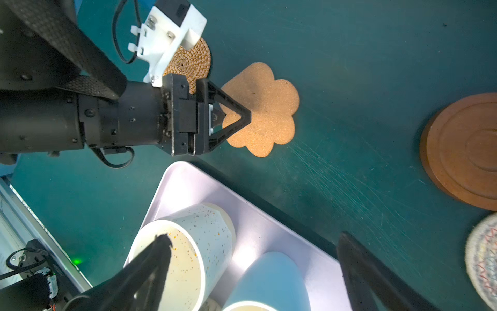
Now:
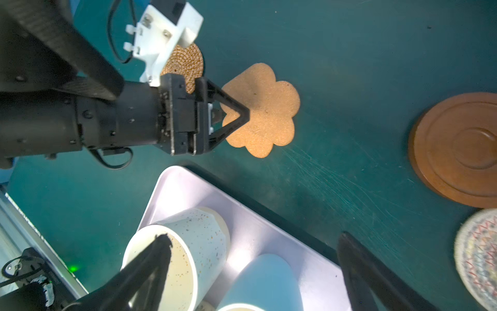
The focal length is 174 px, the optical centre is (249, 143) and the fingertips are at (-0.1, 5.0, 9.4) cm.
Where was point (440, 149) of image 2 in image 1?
[453, 150]
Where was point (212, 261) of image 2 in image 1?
[219, 258]
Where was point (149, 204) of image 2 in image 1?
[154, 200]
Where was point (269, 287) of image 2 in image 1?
[278, 285]
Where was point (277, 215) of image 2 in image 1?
[283, 213]
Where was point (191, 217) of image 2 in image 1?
[197, 213]
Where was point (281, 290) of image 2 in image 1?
[290, 288]
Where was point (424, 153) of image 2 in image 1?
[437, 154]
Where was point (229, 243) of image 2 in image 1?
[234, 240]
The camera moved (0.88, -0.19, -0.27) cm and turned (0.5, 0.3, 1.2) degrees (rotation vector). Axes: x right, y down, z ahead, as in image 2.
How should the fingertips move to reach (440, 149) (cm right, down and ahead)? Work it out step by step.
Same point in image 1: (453, 150)
Lens distortion: small
Without the rotation = (453, 150) rotated by (-0.5, -0.3, -1.2) degrees = (451, 147)
Disparity in x = 451 - 440 = 11 px
Pixels from centre = 451 - 249 = 202 px
Depth = (focal length × move right - pixels from centre × move ahead) / disparity = (174 × 0.88 - 202 × (-0.27)) / 11 = (153.12 - (-54.54)) / 11 = 207.66 / 11 = 18.9 cm
Right of the camera = (x - centre x) × depth / focal length = (440 - 249) × 18.9 / 174 = 20.7 cm
Down from the camera = (y - centre y) × depth / focal length = (149 - 143) × 18.9 / 174 = 0.7 cm
Offset = (right, down, depth) - fingertips = (20.7, 0.7, 18.9) - (-0.1, 5.0, 9.4) = (20.8, -4.3, 9.5) cm
Would the fingertips close on that exact spot? no
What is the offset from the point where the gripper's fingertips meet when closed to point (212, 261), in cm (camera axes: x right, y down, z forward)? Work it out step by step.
Same point in image 1: (219, 258)
Lens distortion: small
Without the rotation = (219, 258) rotated by (-0.5, -0.3, -1.2) degrees = (220, 261)
Disparity in x = 220 - 212 = 8 px, too small to triangulate
Depth ≈ 18.5 cm
Right of the camera ≈ -3.9 cm
Down from the camera ≈ 11.8 cm
Offset = (right, down, depth) - fingertips = (-3.9, 11.8, 18.5) - (-0.1, 5.0, 9.4) = (-3.8, 6.8, 9.1) cm
Would the fingertips close on that exact spot? no
